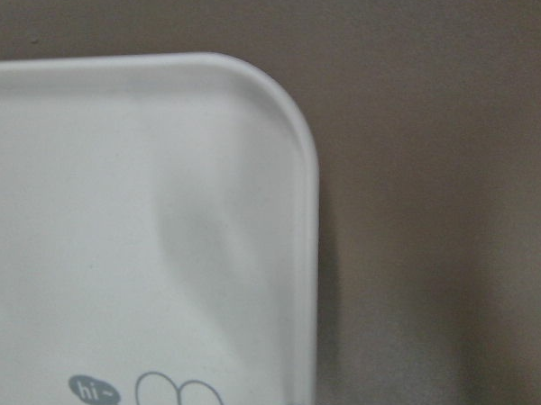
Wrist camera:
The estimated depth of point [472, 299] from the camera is 0.206 metres.
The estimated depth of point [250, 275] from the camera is 0.208 metres.
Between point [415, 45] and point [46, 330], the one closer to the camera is point [415, 45].
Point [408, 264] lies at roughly 0.211 metres from the camera.
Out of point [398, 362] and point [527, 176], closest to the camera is point [527, 176].
